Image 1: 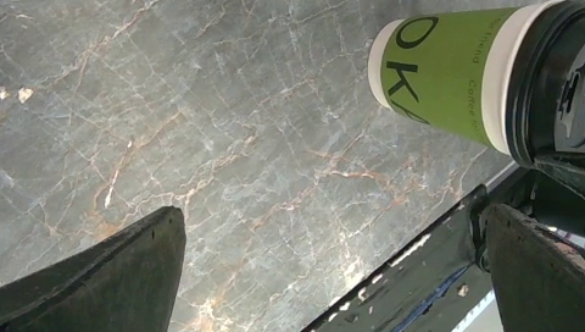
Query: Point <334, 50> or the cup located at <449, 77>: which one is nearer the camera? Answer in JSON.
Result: {"value": "cup located at <449, 77>"}
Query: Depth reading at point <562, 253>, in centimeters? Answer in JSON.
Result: {"value_cm": 10.0}
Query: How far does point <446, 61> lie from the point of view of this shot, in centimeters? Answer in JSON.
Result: {"value_cm": 27.4}
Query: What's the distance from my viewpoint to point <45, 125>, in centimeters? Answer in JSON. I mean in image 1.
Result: {"value_cm": 23.3}
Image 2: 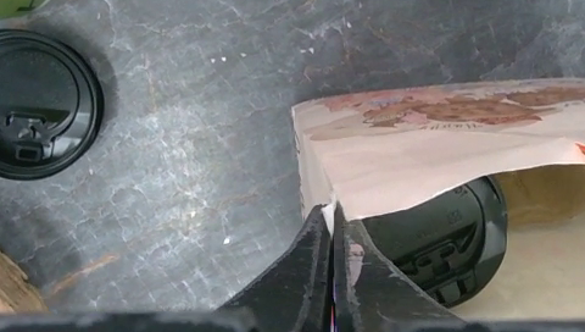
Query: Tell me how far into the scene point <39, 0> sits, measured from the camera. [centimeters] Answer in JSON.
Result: {"value_cm": 33.1}
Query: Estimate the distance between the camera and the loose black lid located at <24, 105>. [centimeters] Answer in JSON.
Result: {"value_cm": 35.3}
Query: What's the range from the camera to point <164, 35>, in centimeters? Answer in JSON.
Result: {"value_cm": 36.3}
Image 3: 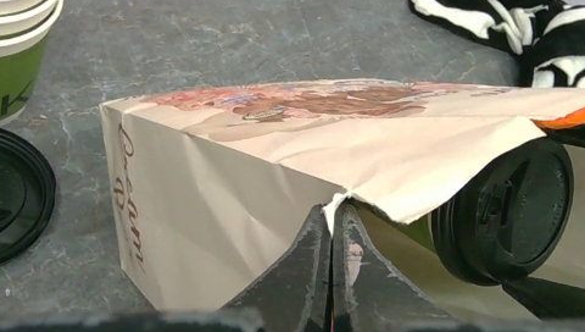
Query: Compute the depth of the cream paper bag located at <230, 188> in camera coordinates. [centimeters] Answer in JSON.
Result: {"value_cm": 17.8}
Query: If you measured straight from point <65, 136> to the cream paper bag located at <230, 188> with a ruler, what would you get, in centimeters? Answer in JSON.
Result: {"value_cm": 25.5}
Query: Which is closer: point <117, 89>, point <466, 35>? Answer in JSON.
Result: {"value": "point <117, 89>"}
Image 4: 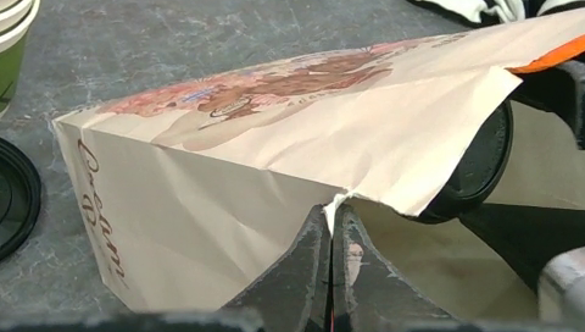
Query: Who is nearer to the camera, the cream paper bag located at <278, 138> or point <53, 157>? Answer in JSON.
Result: {"value": "cream paper bag located at <278, 138>"}
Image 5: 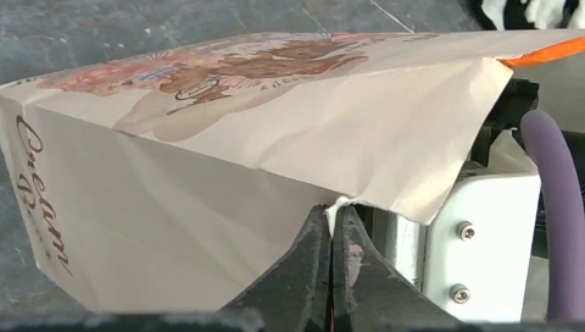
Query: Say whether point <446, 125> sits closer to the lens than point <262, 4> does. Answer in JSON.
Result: {"value": true}
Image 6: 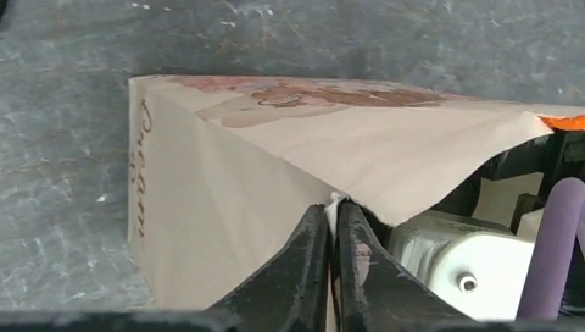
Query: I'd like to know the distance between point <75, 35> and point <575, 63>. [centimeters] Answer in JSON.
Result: {"value_cm": 49.0}
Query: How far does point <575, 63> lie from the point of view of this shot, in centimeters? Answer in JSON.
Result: {"value_cm": 54.5}
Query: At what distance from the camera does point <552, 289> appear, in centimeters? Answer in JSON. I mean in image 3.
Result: {"value_cm": 24.3}
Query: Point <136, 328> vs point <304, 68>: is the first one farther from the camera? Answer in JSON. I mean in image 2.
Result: {"value": false}
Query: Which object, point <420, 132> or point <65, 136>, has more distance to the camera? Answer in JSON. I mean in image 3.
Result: {"value": "point <65, 136>"}
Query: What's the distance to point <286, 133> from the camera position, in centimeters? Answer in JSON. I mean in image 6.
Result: {"value_cm": 15.6}
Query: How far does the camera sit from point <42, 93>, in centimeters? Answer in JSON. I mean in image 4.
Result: {"value_cm": 39.8}
